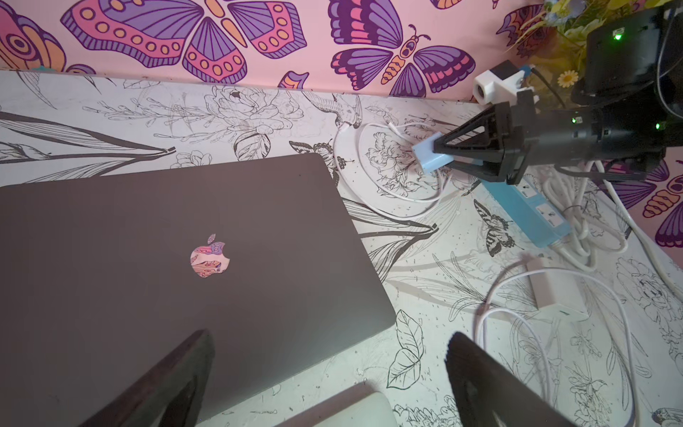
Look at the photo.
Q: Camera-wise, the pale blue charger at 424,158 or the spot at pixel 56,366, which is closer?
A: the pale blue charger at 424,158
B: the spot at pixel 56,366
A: B
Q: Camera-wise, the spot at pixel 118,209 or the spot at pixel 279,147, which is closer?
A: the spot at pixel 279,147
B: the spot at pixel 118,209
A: B
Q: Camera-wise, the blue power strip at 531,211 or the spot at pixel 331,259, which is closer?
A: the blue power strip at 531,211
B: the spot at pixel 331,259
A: B
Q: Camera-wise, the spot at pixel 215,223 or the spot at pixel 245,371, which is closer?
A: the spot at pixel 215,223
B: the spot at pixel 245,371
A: B
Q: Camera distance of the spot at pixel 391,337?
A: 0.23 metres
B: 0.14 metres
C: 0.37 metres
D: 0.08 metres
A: A
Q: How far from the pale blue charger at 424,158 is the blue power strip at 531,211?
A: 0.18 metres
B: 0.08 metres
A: A
